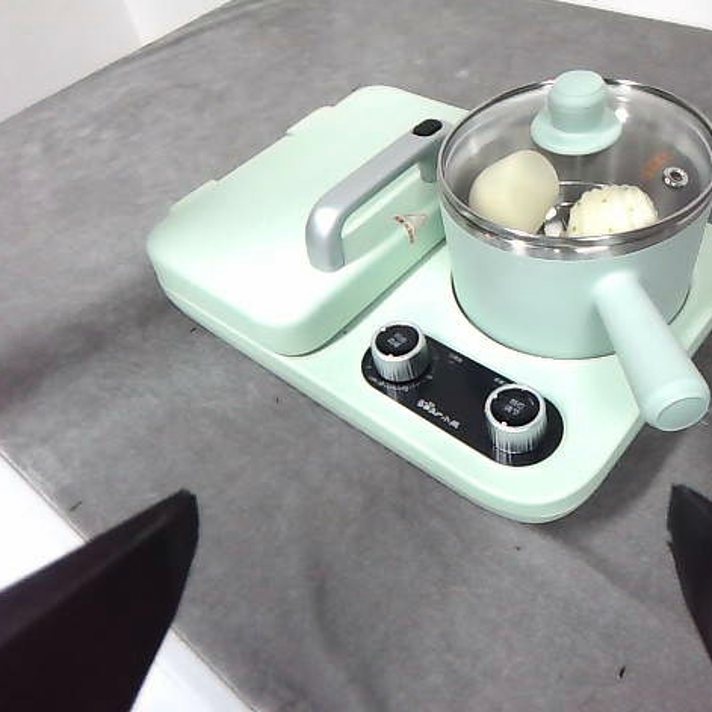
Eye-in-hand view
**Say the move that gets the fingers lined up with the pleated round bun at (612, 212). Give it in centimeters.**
10.2 right / 0.3 up

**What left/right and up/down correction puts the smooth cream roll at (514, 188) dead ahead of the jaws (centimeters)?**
5.0 right / 1.2 up

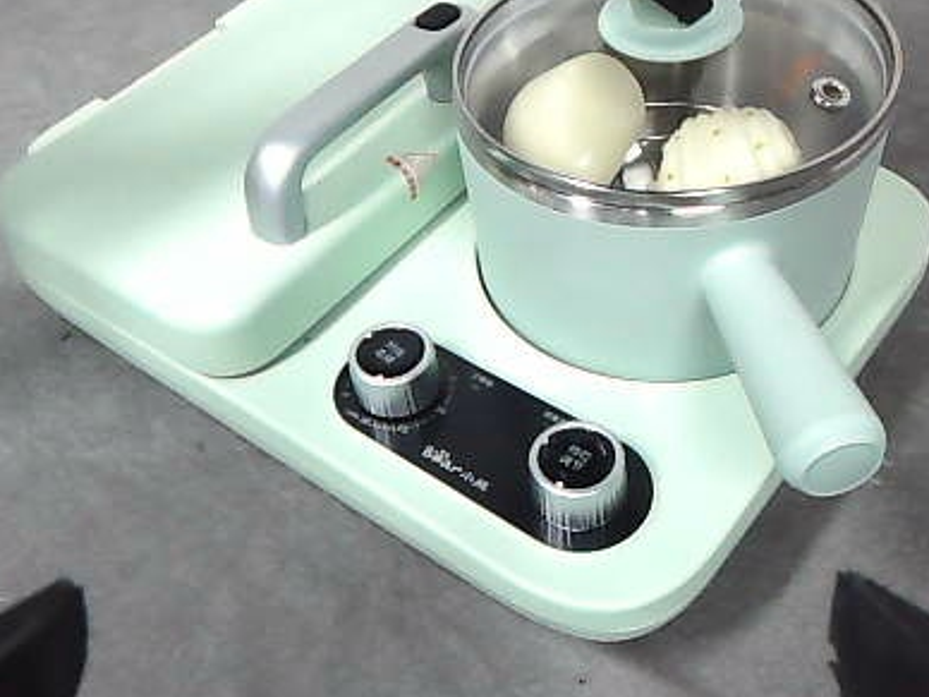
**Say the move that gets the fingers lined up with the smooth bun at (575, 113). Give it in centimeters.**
4.6 right / 0.8 up

